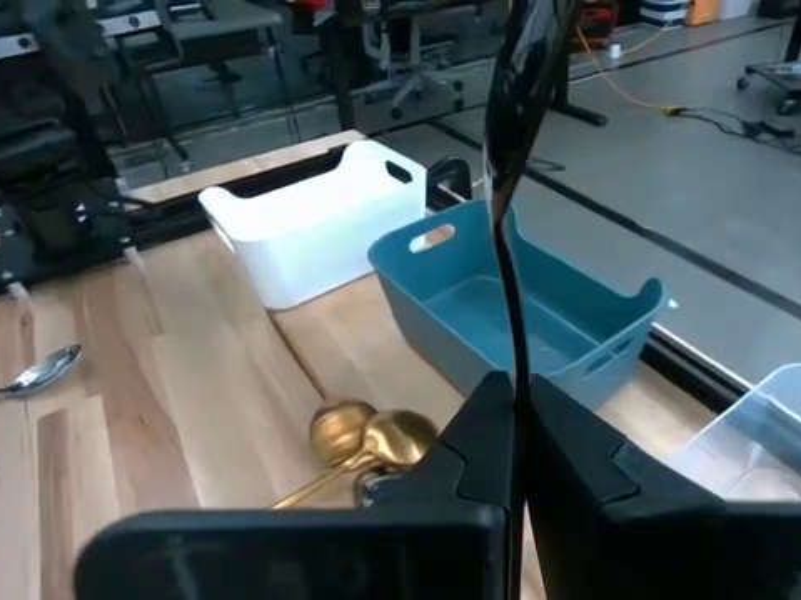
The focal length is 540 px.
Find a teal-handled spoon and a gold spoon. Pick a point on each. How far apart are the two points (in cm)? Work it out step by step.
Teal-handled spoon: at (52, 367), depth ≈ 44.5 cm
Gold spoon: at (337, 422), depth ≈ 37.5 cm
Gap across the image ≈ 25.7 cm
Depth gap = 44.5 − 37.5 = 7.0 cm
Total distance = √(gap across the image² + depth gap²) = √(25.7² + 7.0²) = 26.6 cm
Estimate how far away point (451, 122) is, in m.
3.235
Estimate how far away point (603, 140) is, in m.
2.896
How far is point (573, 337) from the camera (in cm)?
44.2
